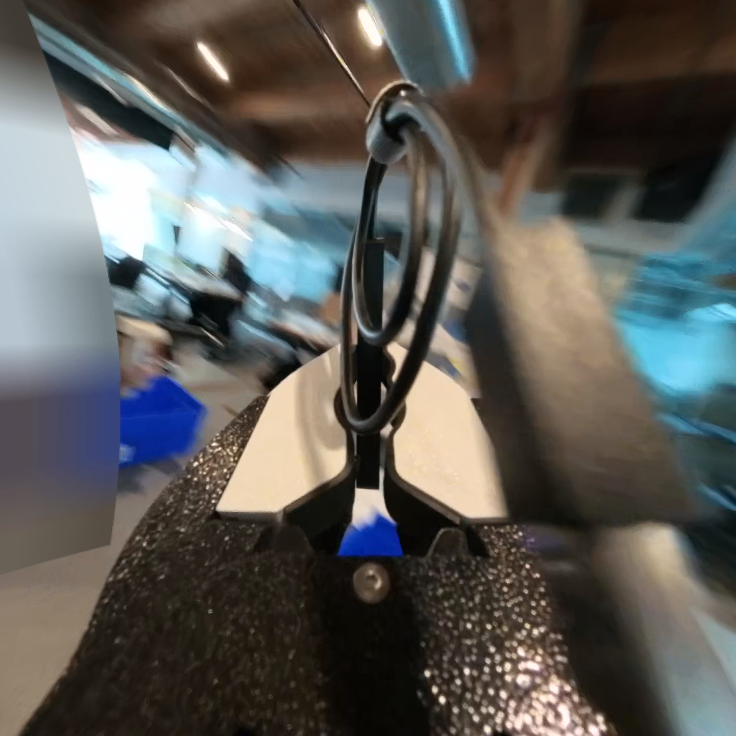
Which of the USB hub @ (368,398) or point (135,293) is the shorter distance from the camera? the USB hub @ (368,398)
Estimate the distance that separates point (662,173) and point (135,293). 5.92 meters
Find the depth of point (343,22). 2.82 meters
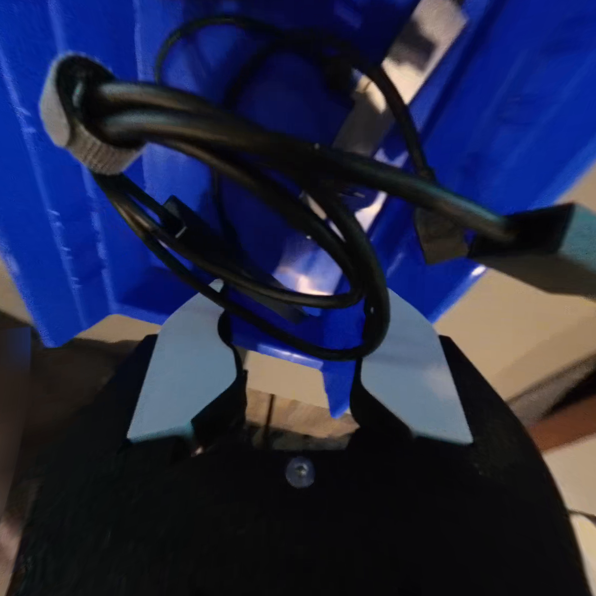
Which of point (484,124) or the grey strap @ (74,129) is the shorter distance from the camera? the grey strap @ (74,129)
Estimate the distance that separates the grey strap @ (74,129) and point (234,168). 0.04 meters
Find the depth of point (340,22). 0.13 meters
